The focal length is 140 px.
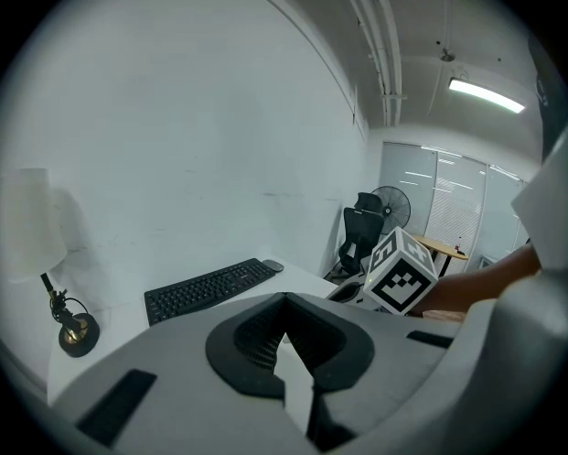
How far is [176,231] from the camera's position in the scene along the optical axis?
0.347 metres

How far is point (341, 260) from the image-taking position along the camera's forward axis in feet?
5.314

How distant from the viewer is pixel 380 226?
114.5 cm

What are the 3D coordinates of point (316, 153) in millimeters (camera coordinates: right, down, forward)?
(221, -497, 844)

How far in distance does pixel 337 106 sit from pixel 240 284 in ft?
4.993

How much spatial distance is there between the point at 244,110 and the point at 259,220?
0.442 m

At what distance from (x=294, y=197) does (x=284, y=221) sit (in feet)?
0.475

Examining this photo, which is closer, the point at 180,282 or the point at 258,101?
the point at 180,282

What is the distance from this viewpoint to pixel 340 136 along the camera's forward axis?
1.110m

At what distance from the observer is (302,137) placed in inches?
27.15

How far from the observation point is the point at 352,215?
1.439 meters

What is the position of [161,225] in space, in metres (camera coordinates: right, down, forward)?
(-0.341, -0.004, 0.310)

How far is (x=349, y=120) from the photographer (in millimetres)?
1241

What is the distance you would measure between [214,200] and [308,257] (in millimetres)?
893

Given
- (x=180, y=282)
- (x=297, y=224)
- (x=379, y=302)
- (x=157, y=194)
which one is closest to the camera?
(x=379, y=302)

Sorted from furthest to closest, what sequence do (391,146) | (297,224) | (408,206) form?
(391,146) → (408,206) → (297,224)

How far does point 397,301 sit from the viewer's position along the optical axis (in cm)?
12.1

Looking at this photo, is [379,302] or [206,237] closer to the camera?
[379,302]

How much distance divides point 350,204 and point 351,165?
57.4 cm

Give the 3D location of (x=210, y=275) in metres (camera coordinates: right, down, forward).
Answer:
(-0.261, 0.171, 0.445)

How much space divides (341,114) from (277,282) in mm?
1503

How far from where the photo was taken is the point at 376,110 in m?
1.963

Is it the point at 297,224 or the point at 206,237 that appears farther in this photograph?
the point at 297,224
